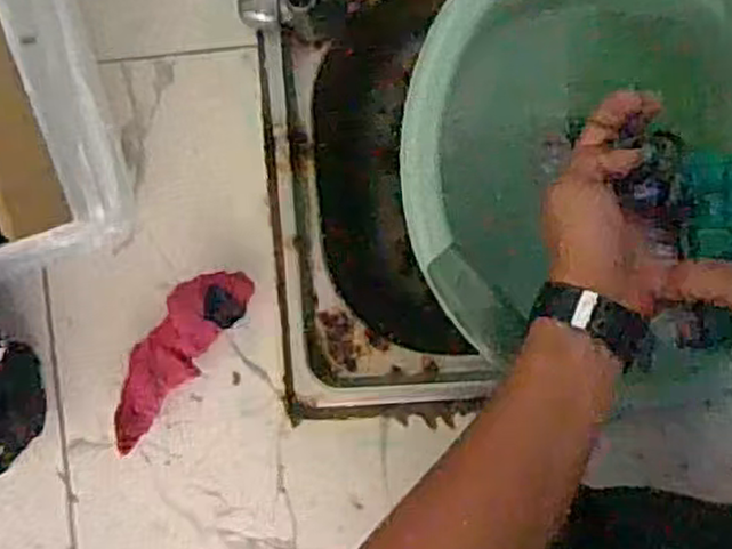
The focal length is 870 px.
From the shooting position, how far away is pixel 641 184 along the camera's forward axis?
0.530 metres

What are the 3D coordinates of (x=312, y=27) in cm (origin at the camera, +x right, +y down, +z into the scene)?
(-4.1, -18.9, 65.8)

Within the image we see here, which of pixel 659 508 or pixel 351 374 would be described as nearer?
pixel 659 508

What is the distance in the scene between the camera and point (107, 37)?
25.95 inches

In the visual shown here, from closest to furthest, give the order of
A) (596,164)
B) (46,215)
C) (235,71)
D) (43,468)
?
(46,215) < (596,164) < (235,71) < (43,468)

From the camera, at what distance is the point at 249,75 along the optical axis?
26.27 inches

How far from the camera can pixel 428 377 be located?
68.6cm

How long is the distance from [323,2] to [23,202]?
31.4 cm

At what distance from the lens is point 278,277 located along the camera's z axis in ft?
2.241

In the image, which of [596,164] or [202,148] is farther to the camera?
[202,148]

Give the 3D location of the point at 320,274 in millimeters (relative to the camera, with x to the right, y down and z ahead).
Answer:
(-36, -1, 692)

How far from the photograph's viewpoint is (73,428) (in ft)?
2.383

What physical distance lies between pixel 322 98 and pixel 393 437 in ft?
0.881

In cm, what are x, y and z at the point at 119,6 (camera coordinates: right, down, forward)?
(-18.8, -20.5, 65.7)

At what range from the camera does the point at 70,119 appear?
0.604 m

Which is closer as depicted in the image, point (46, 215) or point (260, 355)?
point (46, 215)

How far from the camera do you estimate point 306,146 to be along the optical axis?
67.8 cm

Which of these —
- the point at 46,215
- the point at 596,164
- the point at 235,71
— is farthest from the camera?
the point at 235,71

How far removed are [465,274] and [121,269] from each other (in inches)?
11.05

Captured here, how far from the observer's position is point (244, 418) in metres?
0.695

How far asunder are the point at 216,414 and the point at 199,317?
0.285 ft

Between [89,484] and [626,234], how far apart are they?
0.478m

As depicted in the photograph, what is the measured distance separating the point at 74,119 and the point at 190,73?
4.08 inches
